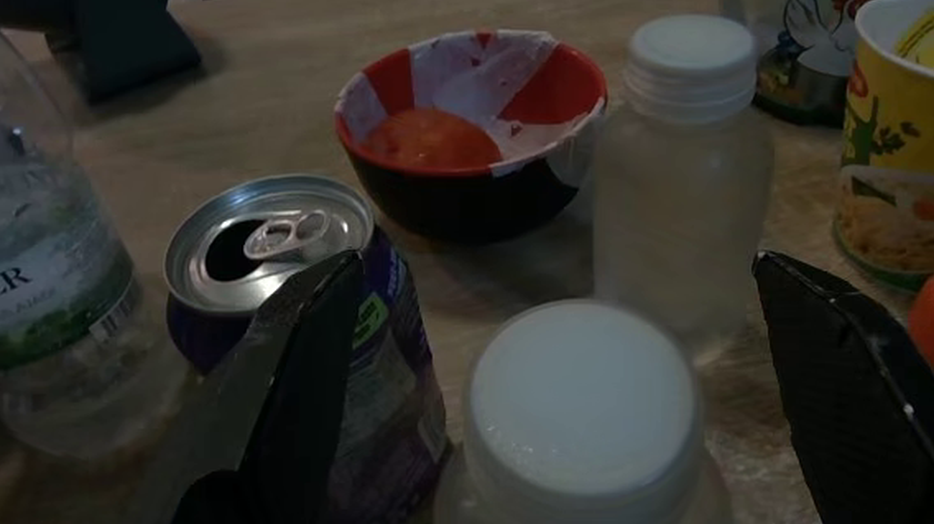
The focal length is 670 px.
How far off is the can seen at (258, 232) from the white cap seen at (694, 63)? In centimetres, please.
12.9 cm
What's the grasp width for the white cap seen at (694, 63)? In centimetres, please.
3.8 cm
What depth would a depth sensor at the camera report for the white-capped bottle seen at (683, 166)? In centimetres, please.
20.2 cm
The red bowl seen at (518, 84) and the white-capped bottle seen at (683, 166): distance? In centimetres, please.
16.4 cm
